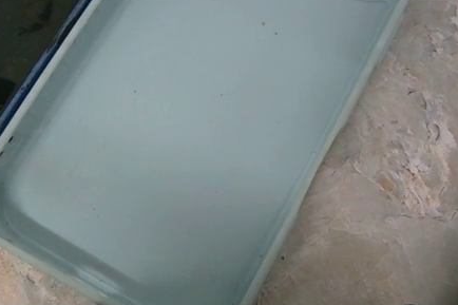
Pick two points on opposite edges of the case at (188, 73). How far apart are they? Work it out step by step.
Actual size ≈ 7.7 cm
Edges: (80, 17), (328, 147)
Apparent size = sqrt((328 - 80)^2 + (147 - 17)^2) = 280 px
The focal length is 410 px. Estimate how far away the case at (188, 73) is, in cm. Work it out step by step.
Distance = focal length * actual size / apparent size = 410 * 7.7 / 280 = 11.3 cm
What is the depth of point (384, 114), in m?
0.114
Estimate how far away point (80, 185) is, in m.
0.110
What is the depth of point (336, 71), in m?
0.116
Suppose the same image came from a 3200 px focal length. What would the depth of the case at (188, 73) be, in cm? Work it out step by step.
Distance = focal length * actual size / apparent size = 3200 * 7.7 / 280 = 88.0 cm
